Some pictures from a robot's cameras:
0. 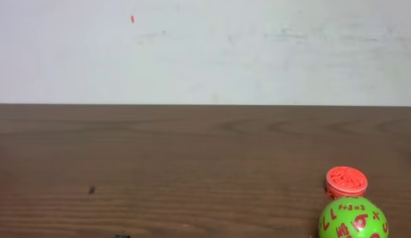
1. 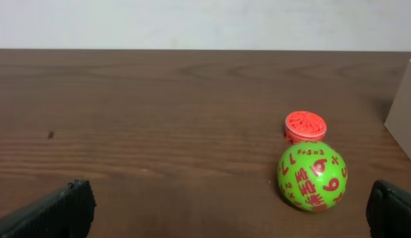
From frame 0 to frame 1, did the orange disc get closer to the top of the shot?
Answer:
yes
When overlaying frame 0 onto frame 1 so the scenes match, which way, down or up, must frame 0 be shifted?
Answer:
up
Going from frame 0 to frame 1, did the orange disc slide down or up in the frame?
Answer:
up
